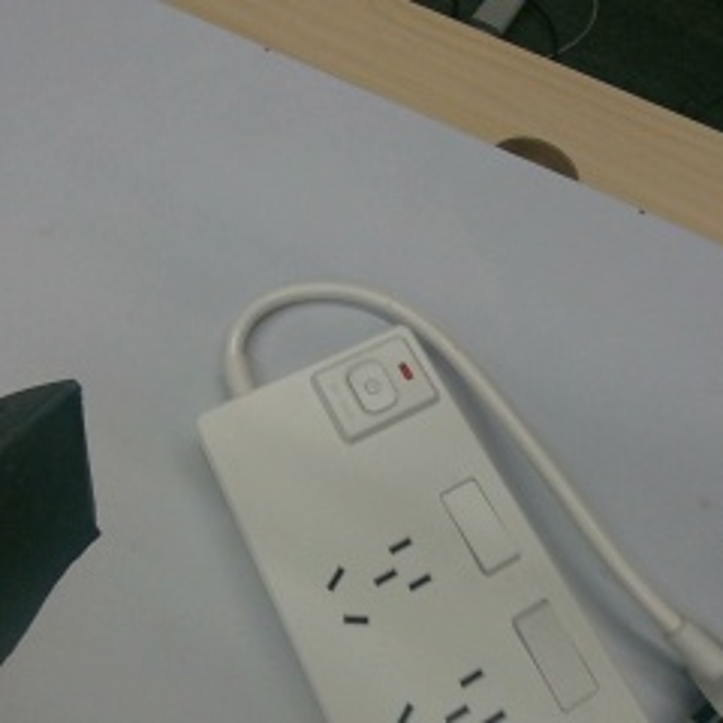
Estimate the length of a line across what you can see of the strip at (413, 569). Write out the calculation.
Real span ≈ 8.5 cm
Edge pixels: (289, 641), (519, 509)
Apparent span = √((519 - 289)² + (641 - 509)²) = 265 px
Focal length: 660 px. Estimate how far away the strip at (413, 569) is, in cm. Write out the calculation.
Distance = focal length × real span / apparent span = 660 × 8.5 / 265 = 21.2 cm
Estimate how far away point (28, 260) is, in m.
0.270
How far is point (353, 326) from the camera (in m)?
0.266
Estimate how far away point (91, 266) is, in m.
0.271
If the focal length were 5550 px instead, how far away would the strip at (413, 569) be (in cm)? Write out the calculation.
Distance = focal length × real span / apparent span = 5550 × 8.5 / 265 = 178.0 cm
